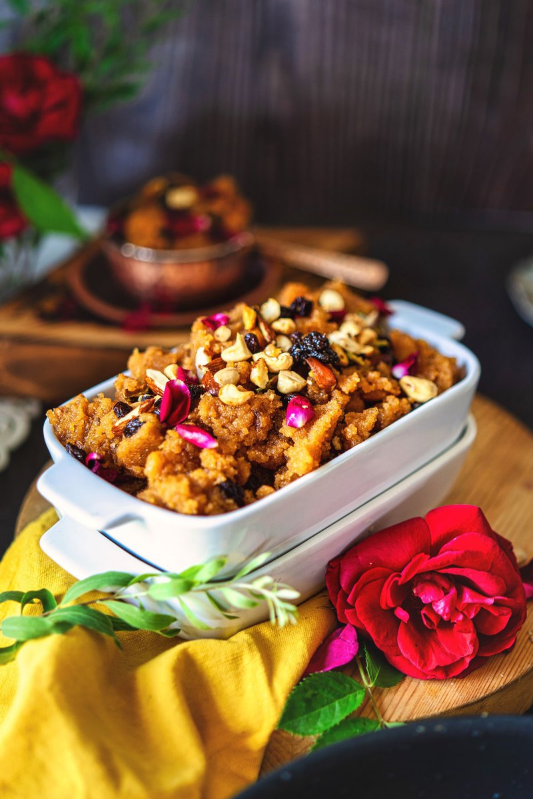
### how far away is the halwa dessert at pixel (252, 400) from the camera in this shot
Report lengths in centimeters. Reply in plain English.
That's 43.5 centimetres.

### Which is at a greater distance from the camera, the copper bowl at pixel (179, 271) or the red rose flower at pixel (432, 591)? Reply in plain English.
The copper bowl is the more distant one.

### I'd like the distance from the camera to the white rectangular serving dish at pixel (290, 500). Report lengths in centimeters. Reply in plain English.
Maybe 41.0 centimetres.

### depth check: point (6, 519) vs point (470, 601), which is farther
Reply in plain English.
Probably point (6, 519).

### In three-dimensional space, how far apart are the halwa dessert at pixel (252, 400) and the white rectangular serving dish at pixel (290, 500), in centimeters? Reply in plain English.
4.7 centimetres

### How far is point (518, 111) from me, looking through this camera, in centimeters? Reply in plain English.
The camera is 86.3 centimetres from point (518, 111).

